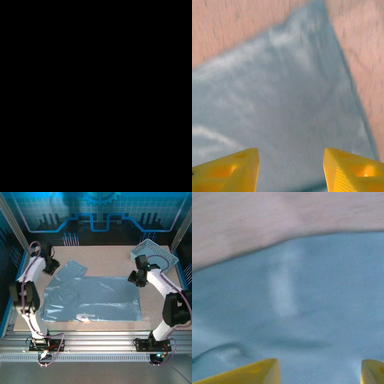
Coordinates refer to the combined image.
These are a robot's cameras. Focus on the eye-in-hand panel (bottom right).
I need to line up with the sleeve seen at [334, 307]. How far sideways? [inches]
Approximately 0.6 in to the right.
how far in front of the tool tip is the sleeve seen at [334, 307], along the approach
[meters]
Something like 0.123 m.
